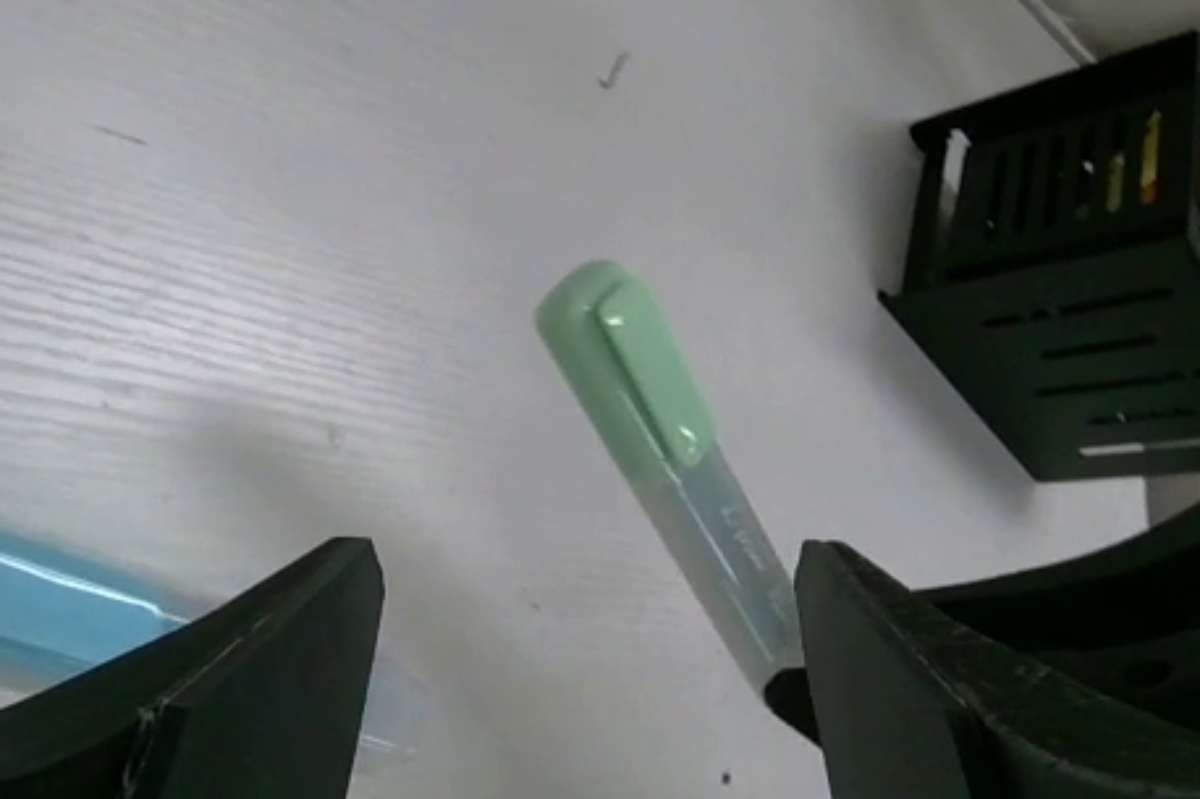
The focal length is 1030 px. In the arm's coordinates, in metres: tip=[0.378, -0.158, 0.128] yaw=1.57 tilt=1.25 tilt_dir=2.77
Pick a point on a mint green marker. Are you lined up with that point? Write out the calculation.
Mint green marker: pixel (603, 328)
Where the gripper would land if it went straight down: (217, 593)
Offset right in the image: about 0.029 m
Offset up in the image: about 0.047 m
Image right, in the arm's axes = (cos(yaw), sin(yaw)) = (cos(1.57), sin(1.57)) = (0.001, 1.000)
Image up, in the arm's axes = (-sin(yaw), cos(yaw)) = (-1.000, 0.001)
Move = offset right * image right + offset up * image up = 0.029 * (0.001, 1.000) + 0.047 * (-1.000, 0.001) = (-0.047, 0.029) m
Goal = tip + move = (0.378, -0.158) + (-0.047, 0.029) = (0.331, -0.129) m
Length of the move = sqrt((-0.047)^2 + 0.029^2) = 0.055 m
Lined up (within 0.02 m)? 0.055 >= 0.02, so no
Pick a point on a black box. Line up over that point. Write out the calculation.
Black box: pixel (1080, 299)
Where the gripper would land if it went straight down: (217, 593)
Offset right in the image: about 0.319 m
Offset up in the image: about 0.128 m
Image right, in the arm's axes = (cos(yaw), sin(yaw)) = (cos(1.57), sin(1.57)) = (0.001, 1.000)
Image up, in the arm's axes = (-sin(yaw), cos(yaw)) = (-1.000, 0.001)
Move = offset right * image right + offset up * image up = 0.319 * (0.001, 1.000) + 0.128 * (-1.000, 0.001) = (-0.128, 0.319) m
Goal = tip + move = (0.378, -0.158) + (-0.128, 0.319) = (0.250, 0.161) m
Length of the move = sqrt((-0.128)^2 + 0.319^2) = 0.344 m
Lined up before moving (within 0.02 m)? 0.344 >= 0.02, so no
